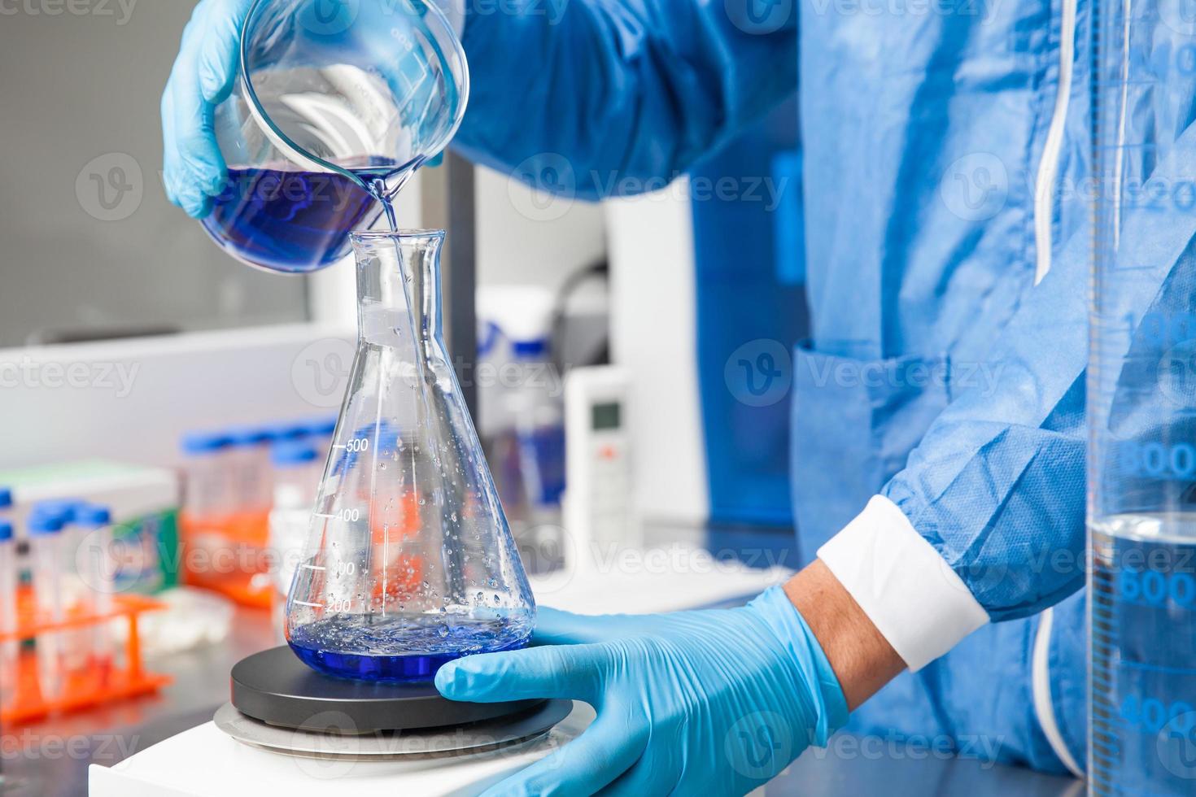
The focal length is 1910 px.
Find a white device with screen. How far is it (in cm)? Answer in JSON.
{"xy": [598, 461], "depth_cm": 144.6}
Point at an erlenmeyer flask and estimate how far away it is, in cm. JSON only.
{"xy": [404, 497], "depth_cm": 76.4}
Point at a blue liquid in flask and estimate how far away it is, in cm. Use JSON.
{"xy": [403, 644], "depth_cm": 74.4}
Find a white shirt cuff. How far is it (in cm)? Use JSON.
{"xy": [902, 583], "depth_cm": 82.6}
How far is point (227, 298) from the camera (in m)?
1.51
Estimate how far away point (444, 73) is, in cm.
78.7
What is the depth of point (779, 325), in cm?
153.2
